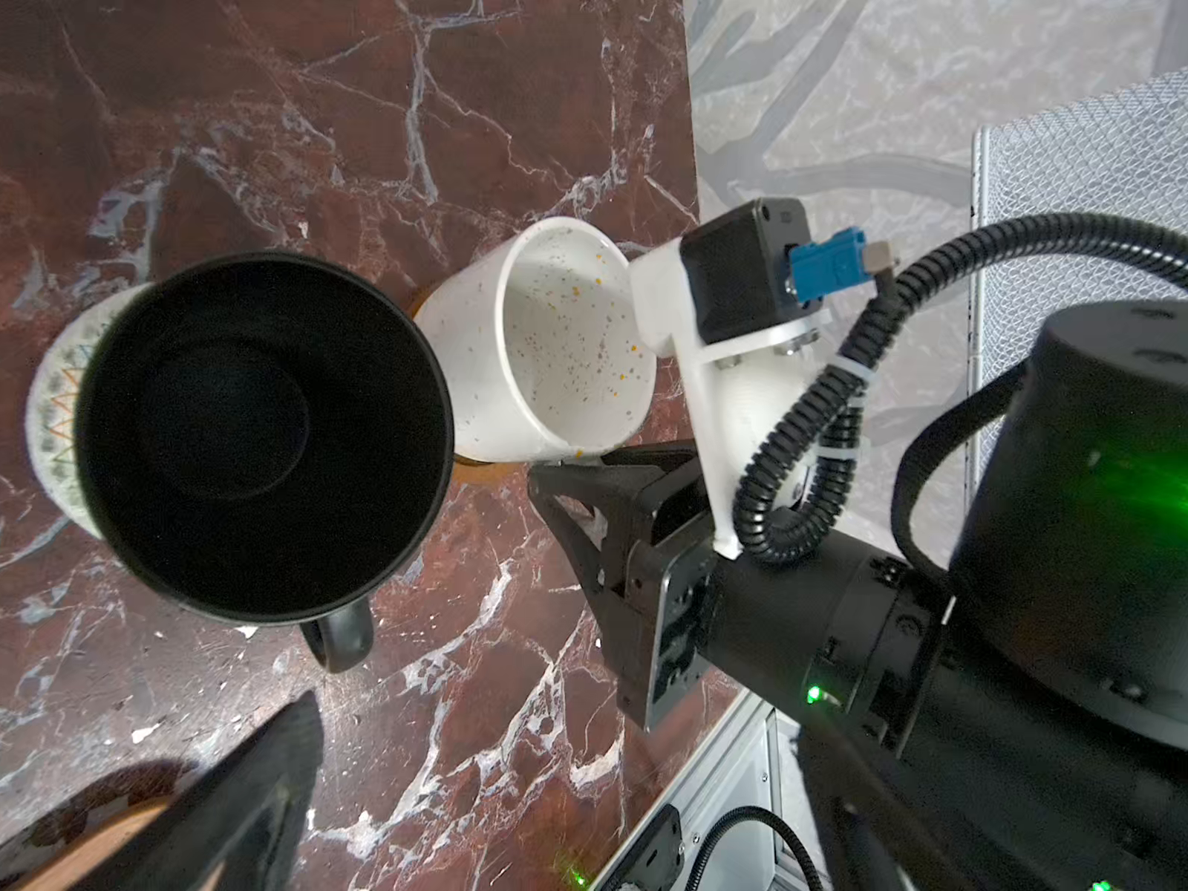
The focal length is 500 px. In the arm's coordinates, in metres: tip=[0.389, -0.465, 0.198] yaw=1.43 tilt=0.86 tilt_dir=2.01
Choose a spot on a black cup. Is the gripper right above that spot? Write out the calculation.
Black cup: pixel (266, 406)
Spot straight below the gripper: (359, 610)
Gap right in the picture: about -0.005 m
Gap up in the picture: about 0.061 m
Picture right, in the arm's axes = (cos(yaw), sin(yaw)) = (cos(1.43), sin(1.43)) = (0.140, 0.990)
Picture up, in the arm's axes = (-sin(yaw), cos(yaw)) = (-0.990, 0.140)
Move = gap right * picture right + gap up * picture up = -0.005 * (0.140, 0.990) + 0.061 * (-0.990, 0.140) = (-0.061, 0.004) m
Target = tip + move = (0.389, -0.465) + (-0.061, 0.004) = (0.328, -0.461) m
Distance to move = sqrt((-0.061)^2 + 0.004^2) = 0.061 m
Lined up (within 0.02 m)? 0.061 >= 0.02, so no
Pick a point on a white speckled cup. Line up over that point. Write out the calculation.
White speckled cup: pixel (557, 292)
Spot straight below the gripper: (359, 610)
Gap right in the picture: about 0.110 m
Gap up in the picture: about 0.115 m
Picture right, in the arm's axes = (cos(yaw), sin(yaw)) = (cos(1.43), sin(1.43)) = (0.140, 0.990)
Picture up, in the arm's axes = (-sin(yaw), cos(yaw)) = (-0.990, 0.140)
Move = gap right * picture right + gap up * picture up = 0.110 * (0.140, 0.990) + 0.115 * (-0.990, 0.140) = (-0.098, 0.125) m
Target = tip + move = (0.389, -0.465) + (-0.098, 0.125) = (0.291, -0.340) m
Distance to move = sqrt((-0.098)^2 + 0.125^2) = 0.159 m
Lined up to begin with (within 0.02 m)? 0.159 >= 0.02, so no
